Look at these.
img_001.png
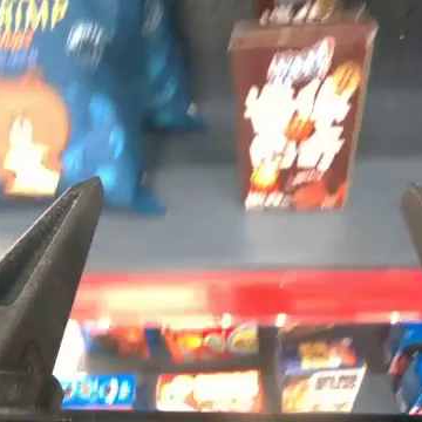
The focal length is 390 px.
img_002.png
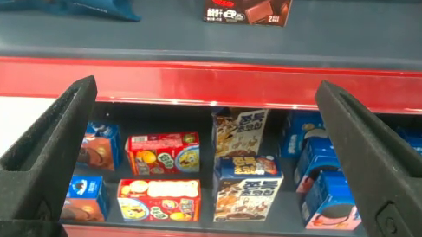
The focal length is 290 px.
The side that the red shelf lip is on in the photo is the left.
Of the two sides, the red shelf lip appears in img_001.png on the right.
